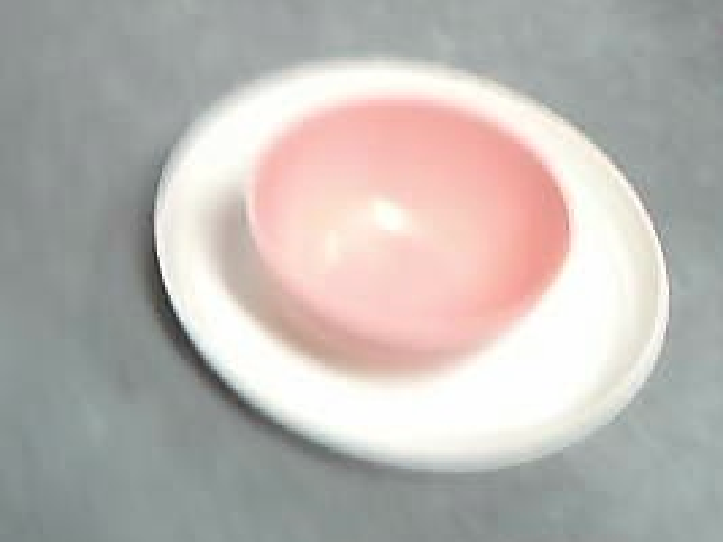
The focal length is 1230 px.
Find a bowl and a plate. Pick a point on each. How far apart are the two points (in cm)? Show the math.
Bowl: pixel (407, 220), depth ≈ 50.7 cm
Plate: pixel (605, 331), depth ≈ 50.5 cm
Offset across the image ≈ 9.4 cm
Depth offset = 50.7 − 50.5 = 0.2 cm
Total distance = √(offset across the image² + depth offset²) = √(9.4² + 0.2²) = 9.4 cm
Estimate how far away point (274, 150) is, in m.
0.448
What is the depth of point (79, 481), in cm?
41.5
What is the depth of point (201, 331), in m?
0.442
